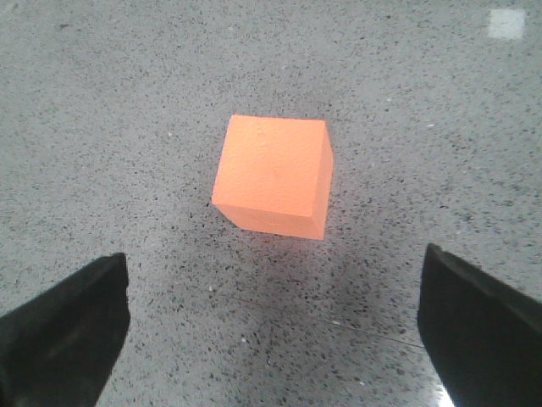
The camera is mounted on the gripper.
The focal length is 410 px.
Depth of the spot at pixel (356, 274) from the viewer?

About 27 cm

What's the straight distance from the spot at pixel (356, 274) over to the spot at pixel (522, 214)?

About 11 cm

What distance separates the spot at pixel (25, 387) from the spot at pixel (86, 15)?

About 42 cm

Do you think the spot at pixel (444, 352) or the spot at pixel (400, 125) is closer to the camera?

The spot at pixel (444, 352)

